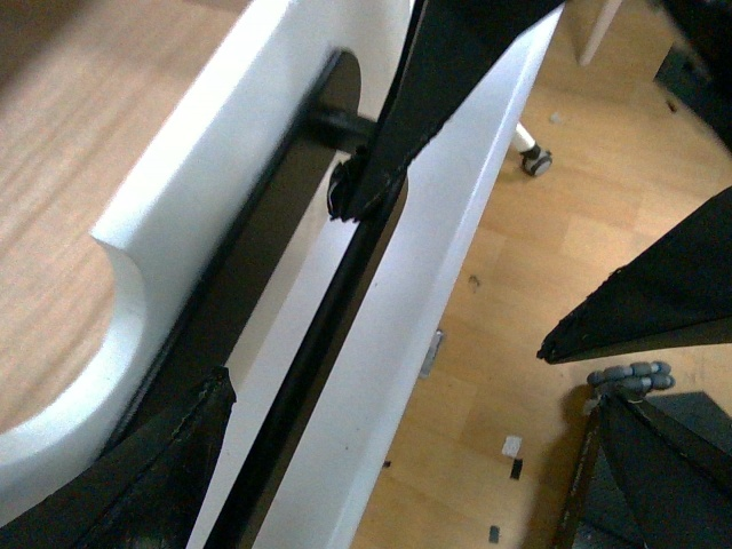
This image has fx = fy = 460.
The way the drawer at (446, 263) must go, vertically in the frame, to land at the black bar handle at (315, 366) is down.
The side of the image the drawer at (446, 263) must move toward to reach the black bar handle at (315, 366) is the left.
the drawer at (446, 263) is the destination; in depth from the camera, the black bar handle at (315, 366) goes farther
